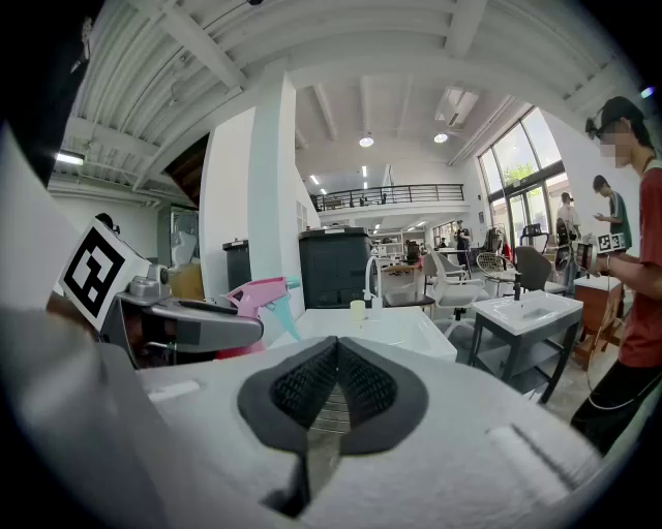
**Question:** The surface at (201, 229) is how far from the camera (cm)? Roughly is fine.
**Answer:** 120

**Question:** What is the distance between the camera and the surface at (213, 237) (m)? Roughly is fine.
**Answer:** 1.28

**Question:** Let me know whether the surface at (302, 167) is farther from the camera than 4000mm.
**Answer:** yep

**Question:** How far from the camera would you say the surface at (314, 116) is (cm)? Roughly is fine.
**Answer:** 426

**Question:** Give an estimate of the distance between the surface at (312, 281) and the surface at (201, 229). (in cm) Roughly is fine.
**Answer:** 120

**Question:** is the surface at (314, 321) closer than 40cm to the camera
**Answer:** nope

